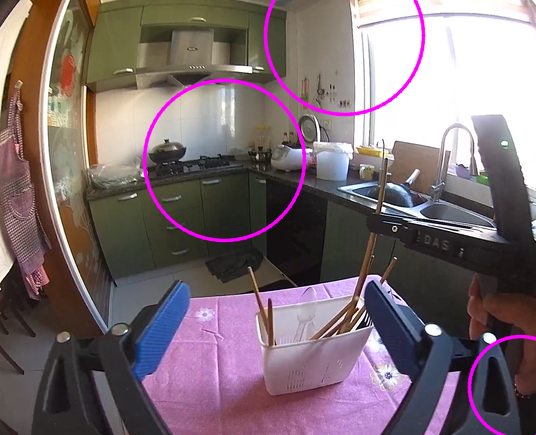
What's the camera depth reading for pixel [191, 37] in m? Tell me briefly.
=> Roughly 1.38 metres.
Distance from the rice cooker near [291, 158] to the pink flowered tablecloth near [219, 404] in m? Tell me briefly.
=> Straight line: 1.42 metres.
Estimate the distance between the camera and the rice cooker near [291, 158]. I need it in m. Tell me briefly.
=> Somewhere near 1.48 metres.
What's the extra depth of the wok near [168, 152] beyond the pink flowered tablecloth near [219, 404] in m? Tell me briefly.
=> Close to 1.31 metres.
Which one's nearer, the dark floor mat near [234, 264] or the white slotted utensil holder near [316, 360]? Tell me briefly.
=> The white slotted utensil holder is closer.
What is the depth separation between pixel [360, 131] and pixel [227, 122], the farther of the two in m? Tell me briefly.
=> 0.63 metres farther.
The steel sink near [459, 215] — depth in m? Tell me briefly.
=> About 0.81 metres from the camera.
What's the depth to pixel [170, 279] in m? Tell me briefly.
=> The camera is 1.69 metres from pixel [170, 279].
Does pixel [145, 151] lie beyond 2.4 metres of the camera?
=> No.
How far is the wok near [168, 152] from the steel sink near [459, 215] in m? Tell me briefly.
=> I get 1.91 metres.
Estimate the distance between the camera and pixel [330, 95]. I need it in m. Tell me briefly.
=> Estimated at 1.57 metres.
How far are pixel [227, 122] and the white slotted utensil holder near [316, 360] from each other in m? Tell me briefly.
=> Around 2.25 metres, point to point.
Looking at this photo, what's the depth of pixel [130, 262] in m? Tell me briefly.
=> Looks like 1.54 metres.
